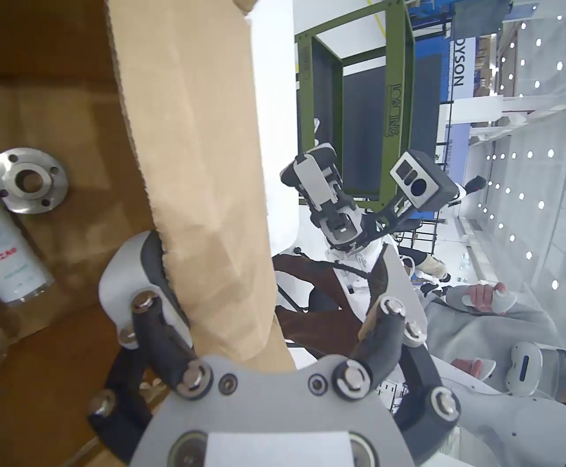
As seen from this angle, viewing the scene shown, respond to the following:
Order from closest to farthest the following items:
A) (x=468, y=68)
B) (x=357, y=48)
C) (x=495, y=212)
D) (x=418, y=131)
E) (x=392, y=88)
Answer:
(x=392, y=88), (x=418, y=131), (x=357, y=48), (x=468, y=68), (x=495, y=212)

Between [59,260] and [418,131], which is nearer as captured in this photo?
[59,260]

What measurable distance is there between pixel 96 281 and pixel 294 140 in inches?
17.75

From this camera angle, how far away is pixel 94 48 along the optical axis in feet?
0.48

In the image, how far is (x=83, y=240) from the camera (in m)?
0.21

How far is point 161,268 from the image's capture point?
94mm

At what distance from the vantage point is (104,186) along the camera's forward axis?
214mm

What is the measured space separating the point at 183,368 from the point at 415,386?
77 mm

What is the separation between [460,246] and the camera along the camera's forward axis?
4243mm

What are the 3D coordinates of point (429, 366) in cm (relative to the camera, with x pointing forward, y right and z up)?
(7.1, 5.5, -4.7)

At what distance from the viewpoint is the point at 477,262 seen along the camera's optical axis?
13.291 ft

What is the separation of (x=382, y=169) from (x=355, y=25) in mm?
2774

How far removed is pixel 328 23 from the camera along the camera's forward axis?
0.70m

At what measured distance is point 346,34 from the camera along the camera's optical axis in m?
2.13

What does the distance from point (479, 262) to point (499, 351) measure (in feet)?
16.15

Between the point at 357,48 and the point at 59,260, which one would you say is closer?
the point at 59,260

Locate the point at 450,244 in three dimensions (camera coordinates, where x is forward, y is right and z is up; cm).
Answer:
(431.9, 369.3, -20.2)

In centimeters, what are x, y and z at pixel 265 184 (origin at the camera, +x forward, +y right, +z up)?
(43.4, -2.0, 10.4)

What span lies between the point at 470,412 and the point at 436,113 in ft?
4.07

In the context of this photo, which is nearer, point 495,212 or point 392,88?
point 392,88

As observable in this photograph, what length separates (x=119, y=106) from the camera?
8.29 inches

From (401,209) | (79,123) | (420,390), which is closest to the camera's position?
(420,390)

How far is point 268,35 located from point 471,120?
5.74 m
